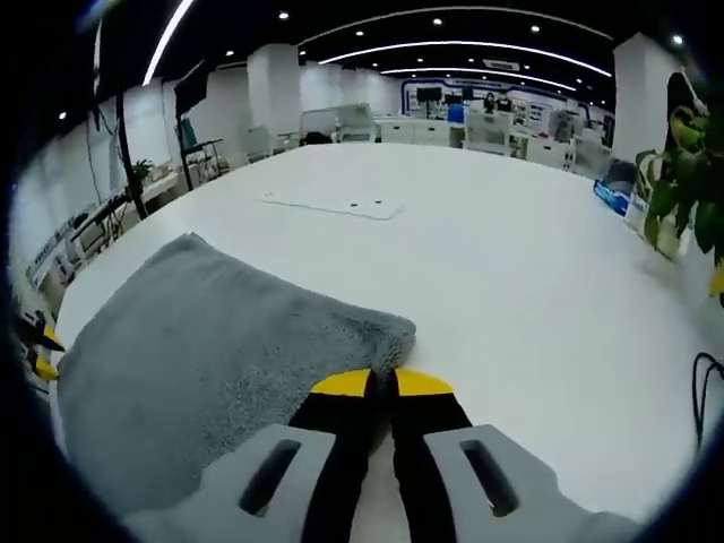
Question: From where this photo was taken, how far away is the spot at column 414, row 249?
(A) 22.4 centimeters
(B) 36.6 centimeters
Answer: A

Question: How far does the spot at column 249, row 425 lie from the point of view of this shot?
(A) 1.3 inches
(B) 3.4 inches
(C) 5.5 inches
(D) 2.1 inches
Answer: B

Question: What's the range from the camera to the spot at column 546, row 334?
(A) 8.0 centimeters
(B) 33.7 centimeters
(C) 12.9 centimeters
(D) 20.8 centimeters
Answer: C

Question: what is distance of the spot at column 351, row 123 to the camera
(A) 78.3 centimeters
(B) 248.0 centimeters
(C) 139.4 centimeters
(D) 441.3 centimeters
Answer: B

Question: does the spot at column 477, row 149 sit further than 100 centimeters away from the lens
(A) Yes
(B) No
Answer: A

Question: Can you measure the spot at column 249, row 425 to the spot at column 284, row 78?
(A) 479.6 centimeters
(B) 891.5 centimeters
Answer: A

